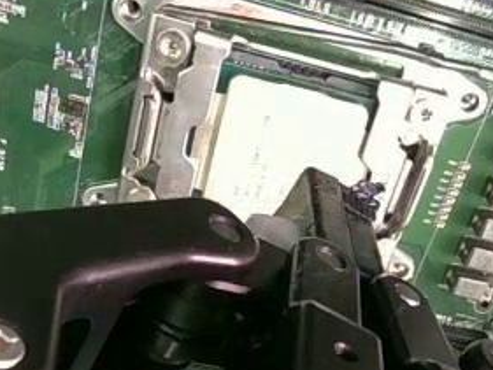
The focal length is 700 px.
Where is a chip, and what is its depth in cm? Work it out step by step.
Pixel: (276, 125)
Edge pixels: (213, 140), (363, 171)
Size in the image = √((363 - 213)² + (171 - 140)²) = 153 px
Actual size ≈ 4.2 cm
Depth = focal length × actual size / size in the image = 700 × 4.2 / 153 = 19.2 cm
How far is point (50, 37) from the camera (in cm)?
18.1
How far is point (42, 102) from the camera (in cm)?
19.0
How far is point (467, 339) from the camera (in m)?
0.231
